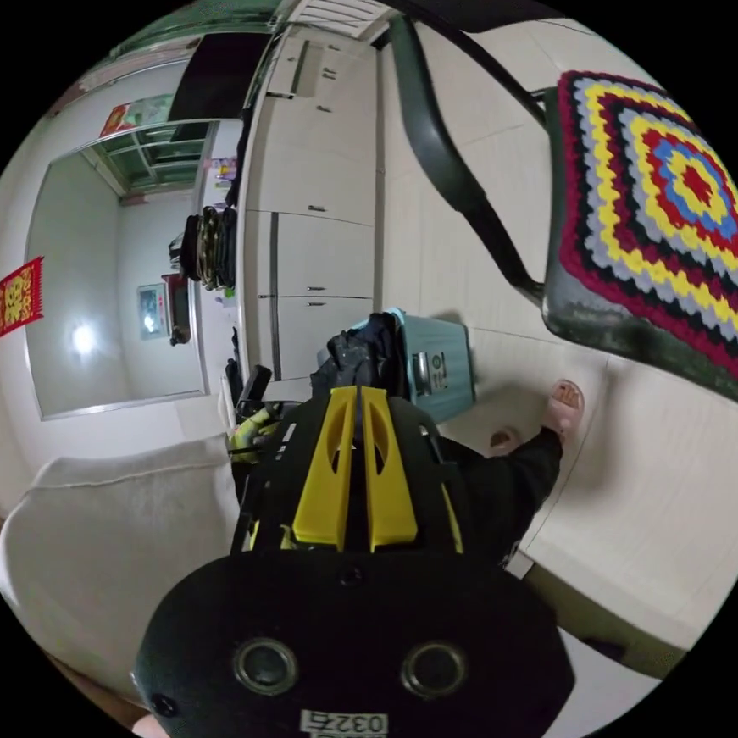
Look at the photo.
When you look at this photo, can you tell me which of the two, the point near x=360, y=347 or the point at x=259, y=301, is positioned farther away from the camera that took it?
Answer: the point at x=259, y=301
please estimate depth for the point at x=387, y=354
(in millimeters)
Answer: 625 mm
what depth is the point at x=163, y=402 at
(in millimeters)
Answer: 1115 mm
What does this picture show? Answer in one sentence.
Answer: A wide fisheye view from a gripper with yellow jaws shows a room with white cabinets, a mirror-like panel on the wall, a light blue bin holding dark fabric, and a black chair with a colorful crocheted cover.
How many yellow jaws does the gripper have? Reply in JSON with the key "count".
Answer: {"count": 2}
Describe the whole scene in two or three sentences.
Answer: A black gripper with yellow jaws points into an indoor room with a pale tiled floor and white cabinets. A light blue bin with dark fabric at its top sits near the middle, and a person in dark trousers and pinkish sandals is partly visible beside it. A black chair with a multicolored crocheted cover is at the upper right, and something covered in pale cloth is at the lower left.
